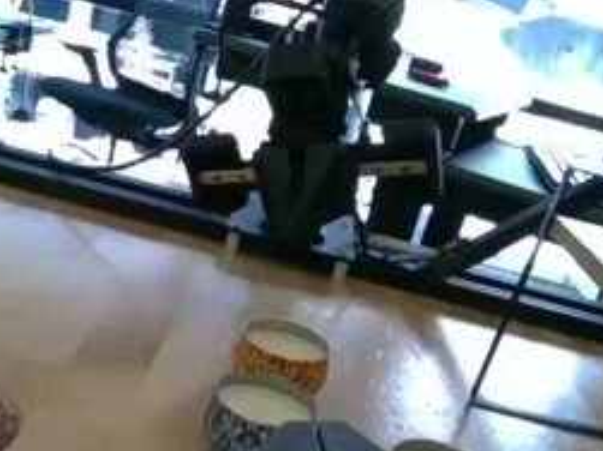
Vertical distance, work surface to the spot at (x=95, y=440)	0.0 cm
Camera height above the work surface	23.8 cm
